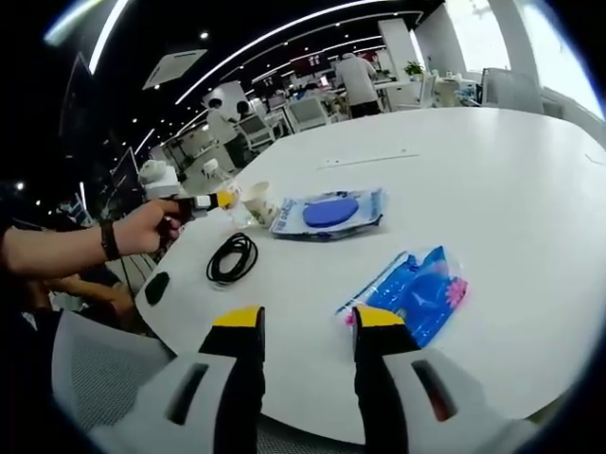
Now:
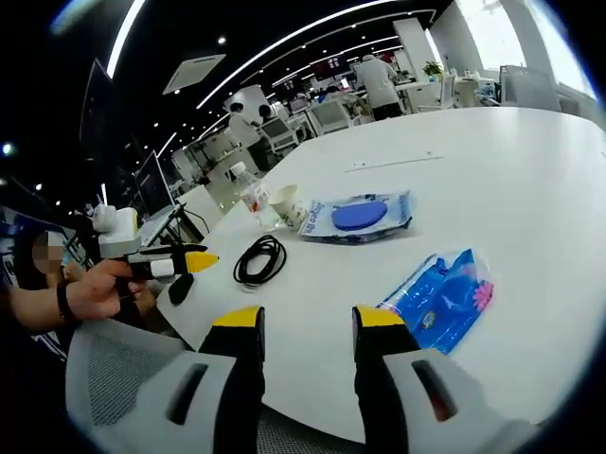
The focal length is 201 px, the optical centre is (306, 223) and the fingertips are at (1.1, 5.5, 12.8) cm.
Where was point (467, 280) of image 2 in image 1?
[438, 277]
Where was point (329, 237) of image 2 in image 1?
[300, 235]
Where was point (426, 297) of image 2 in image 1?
[396, 294]
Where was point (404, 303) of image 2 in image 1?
[374, 300]
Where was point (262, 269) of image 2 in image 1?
[234, 266]
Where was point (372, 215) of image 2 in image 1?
[343, 212]
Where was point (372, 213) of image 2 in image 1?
[343, 210]
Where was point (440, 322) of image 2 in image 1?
[412, 319]
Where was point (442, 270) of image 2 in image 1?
[413, 266]
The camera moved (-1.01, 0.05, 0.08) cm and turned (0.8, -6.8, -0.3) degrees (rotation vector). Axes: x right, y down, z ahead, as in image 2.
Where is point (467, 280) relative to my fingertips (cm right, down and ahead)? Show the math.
In image 1: (438, 277)
Lens distortion: too large to triangulate
Estimated depth ≈ 15.7 cm
Right of the camera ≈ 17.2 cm
Down from the camera ≈ 6.1 cm
Offset = (right, down, depth) - fingertips = (17.2, 6.1, 15.7) - (1.1, 5.5, 12.8) = (16.1, 0.6, 2.9) cm
Between the fingers? no
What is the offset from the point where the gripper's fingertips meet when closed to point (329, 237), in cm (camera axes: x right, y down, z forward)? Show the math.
In image 1: (300, 235)
Lens distortion: small
Without the rotation = (300, 235) rotated by (-0.8, 6.8, 0.3) degrees = (324, 238)
Shift in x = 324 - 329 = -5 px, too small to triangulate
Estimated depth ≈ 35.1 cm
Right of the camera ≈ 4.2 cm
Down from the camera ≈ 2.5 cm
Offset = (right, down, depth) - fingertips = (4.2, 2.5, 35.1) - (1.1, 5.5, 12.8) = (3.1, -3.0, 22.3) cm
Between the fingers? no
